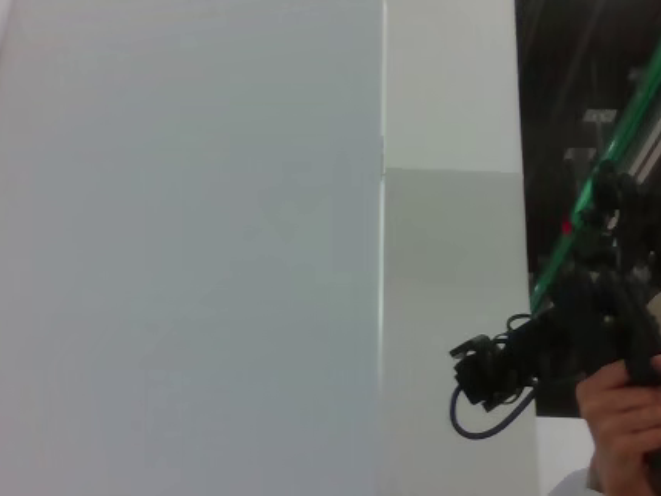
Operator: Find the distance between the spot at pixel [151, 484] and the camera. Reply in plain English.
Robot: The spot at pixel [151, 484] sits 71.6cm from the camera.
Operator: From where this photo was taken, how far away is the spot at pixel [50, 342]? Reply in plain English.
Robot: Looking through the camera, the spot at pixel [50, 342] is about 75.8cm away.
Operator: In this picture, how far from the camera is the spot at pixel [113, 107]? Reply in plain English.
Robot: The camera is separated from the spot at pixel [113, 107] by 86.1cm.
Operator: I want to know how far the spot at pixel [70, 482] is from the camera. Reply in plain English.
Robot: The camera sees the spot at pixel [70, 482] at a depth of 71.4cm.
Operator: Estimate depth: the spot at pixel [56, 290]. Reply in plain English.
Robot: The spot at pixel [56, 290] has a depth from the camera of 77.6cm.
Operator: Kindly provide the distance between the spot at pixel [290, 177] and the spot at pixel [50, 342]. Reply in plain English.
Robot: The distance from the spot at pixel [290, 177] to the spot at pixel [50, 342] is 25.1cm.
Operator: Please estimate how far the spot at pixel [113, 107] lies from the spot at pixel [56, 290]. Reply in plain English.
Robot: The 3D distance between the spot at pixel [113, 107] and the spot at pixel [56, 290] comes to 18.7cm.
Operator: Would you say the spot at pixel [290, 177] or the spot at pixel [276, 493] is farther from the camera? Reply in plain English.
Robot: Out of the spot at pixel [290, 177] and the spot at pixel [276, 493], the one further from the camera is the spot at pixel [290, 177].
